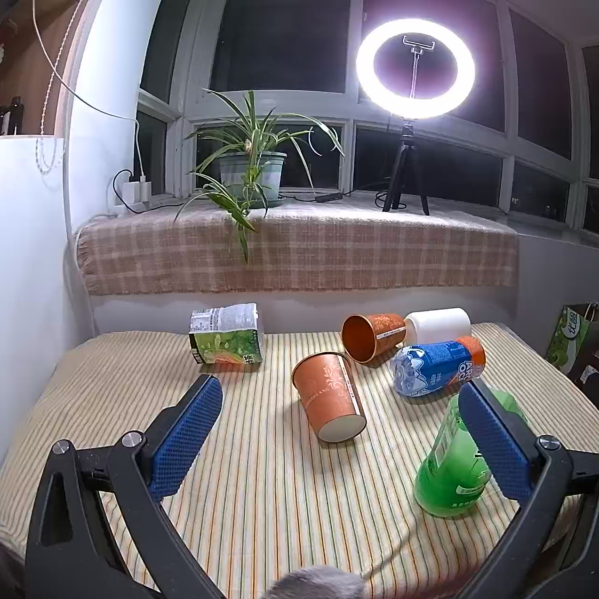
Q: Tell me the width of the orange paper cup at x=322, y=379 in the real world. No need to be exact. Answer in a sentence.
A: For the orange paper cup at x=322, y=379, the width is 57 mm.
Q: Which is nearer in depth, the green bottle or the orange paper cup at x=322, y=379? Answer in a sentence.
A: Looking at the green bottle and the orange paper cup at x=322, y=379, the camera sits closer to the green bottle.
